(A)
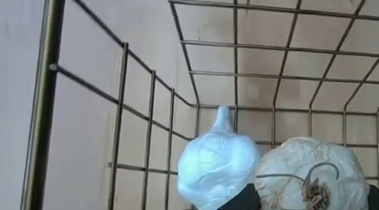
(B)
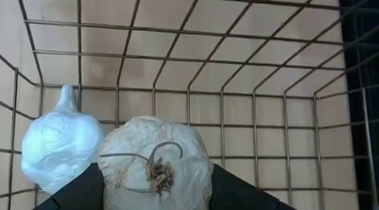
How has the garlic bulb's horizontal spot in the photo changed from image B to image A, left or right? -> Right.
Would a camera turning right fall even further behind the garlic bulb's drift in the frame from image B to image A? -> No.
